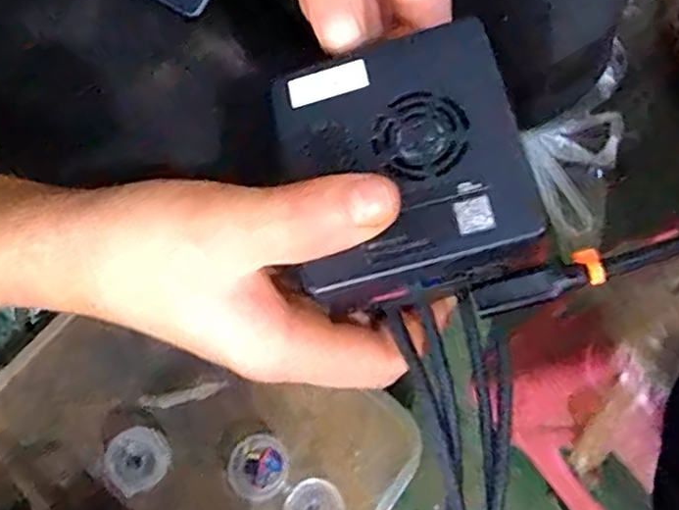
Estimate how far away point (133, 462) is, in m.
0.417
